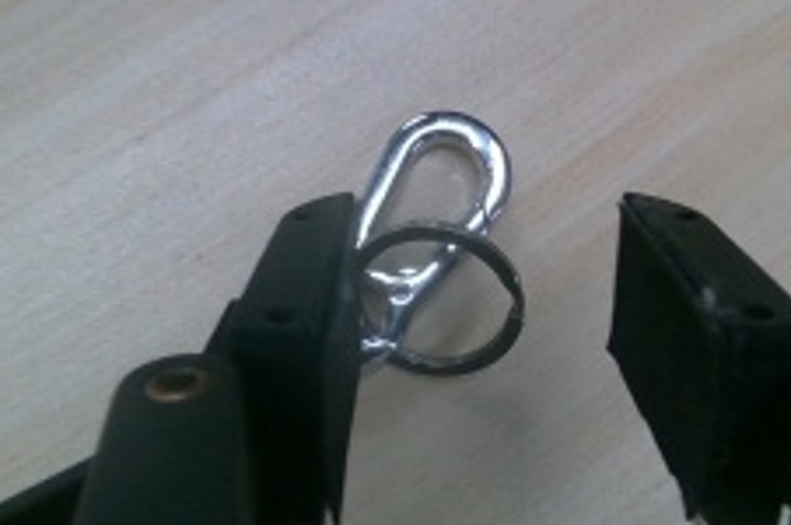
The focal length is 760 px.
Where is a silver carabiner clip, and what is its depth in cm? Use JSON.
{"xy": [404, 285], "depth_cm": 13.3}
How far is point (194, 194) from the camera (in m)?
0.129
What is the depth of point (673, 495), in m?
0.136
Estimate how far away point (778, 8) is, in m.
0.153
